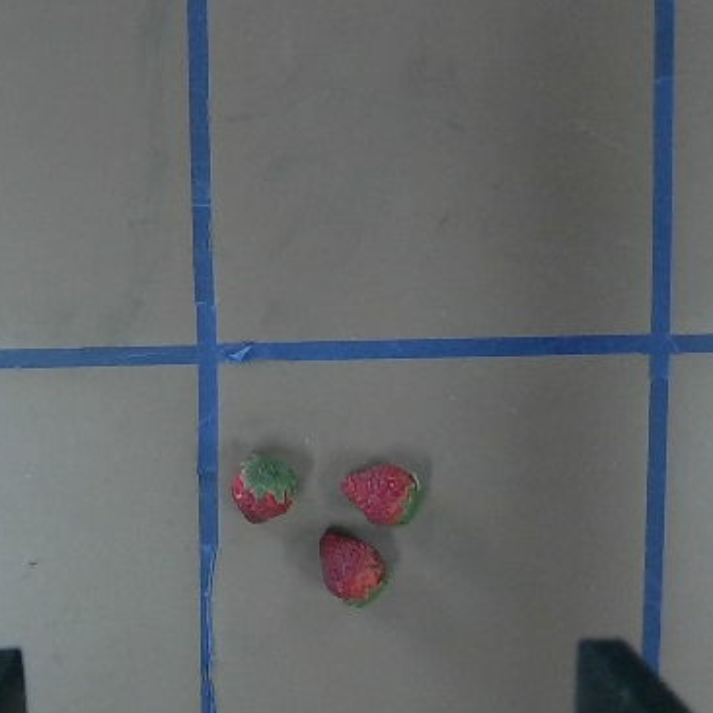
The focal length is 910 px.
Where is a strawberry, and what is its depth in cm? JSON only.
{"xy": [265, 487], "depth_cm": 44.7}
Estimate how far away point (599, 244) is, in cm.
46.5
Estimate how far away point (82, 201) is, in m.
0.46
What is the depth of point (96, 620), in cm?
48.0
